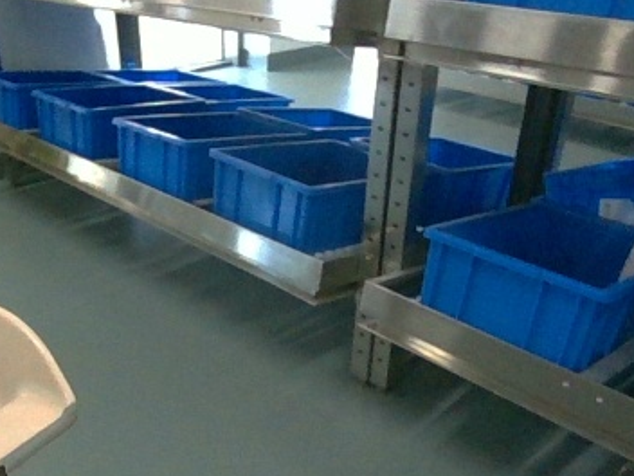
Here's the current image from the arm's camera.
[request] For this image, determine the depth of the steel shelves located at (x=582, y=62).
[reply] 108.6 cm
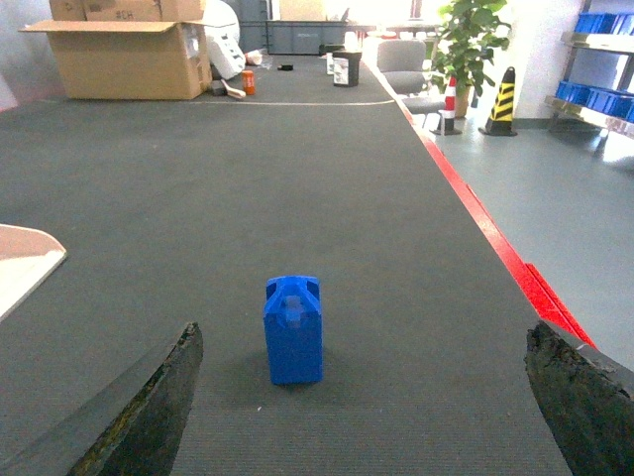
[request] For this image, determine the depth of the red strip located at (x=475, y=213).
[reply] 65.1 cm
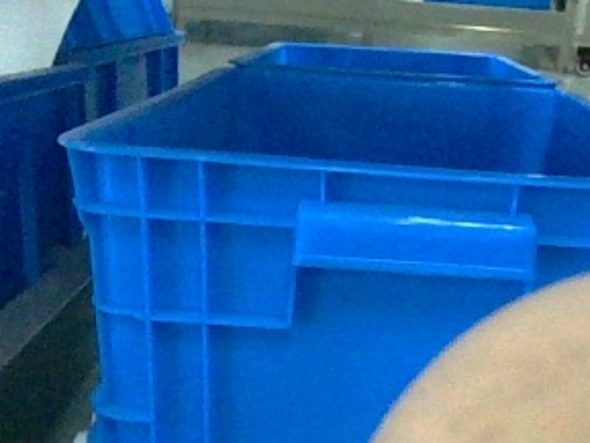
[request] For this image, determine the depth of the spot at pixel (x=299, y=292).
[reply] 38.1 cm
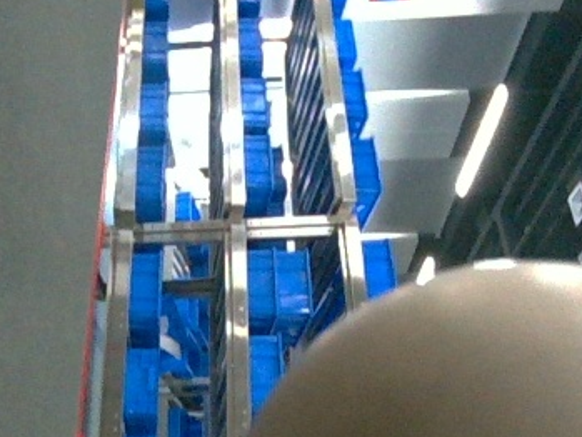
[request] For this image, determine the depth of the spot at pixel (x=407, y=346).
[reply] 8.0 cm
